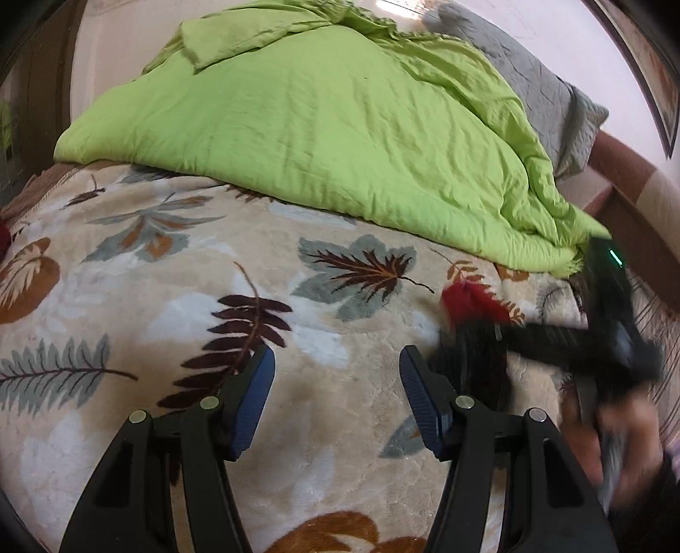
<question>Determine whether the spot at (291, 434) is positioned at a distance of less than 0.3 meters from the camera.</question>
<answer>yes</answer>
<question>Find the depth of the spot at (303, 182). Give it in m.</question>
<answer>The spot at (303, 182) sits 0.319 meters from the camera.</answer>
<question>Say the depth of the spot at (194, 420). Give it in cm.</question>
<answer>The estimated depth of the spot at (194, 420) from the camera is 6.5 centimeters.</answer>
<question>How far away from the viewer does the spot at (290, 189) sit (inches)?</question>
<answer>From where the picture was taken, the spot at (290, 189) is about 12.6 inches away.</answer>
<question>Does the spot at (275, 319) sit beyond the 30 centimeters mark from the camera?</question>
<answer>no</answer>
